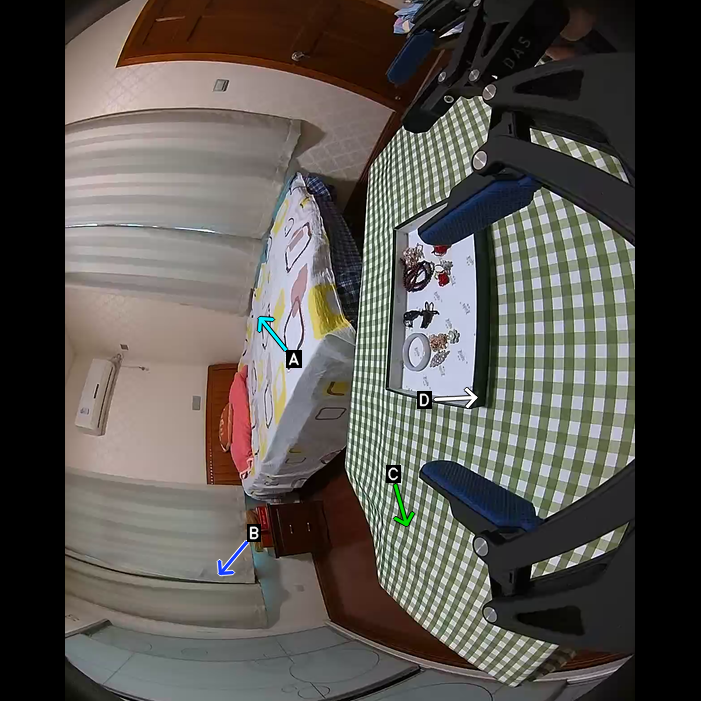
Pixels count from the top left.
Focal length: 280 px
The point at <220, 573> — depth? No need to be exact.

1.48 m

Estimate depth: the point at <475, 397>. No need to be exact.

0.34 m

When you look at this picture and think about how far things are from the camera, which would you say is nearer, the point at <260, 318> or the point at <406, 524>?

the point at <406, 524>

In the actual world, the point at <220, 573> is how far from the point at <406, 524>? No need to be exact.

2.11 m

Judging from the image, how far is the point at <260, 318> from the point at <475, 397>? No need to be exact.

1.72 m

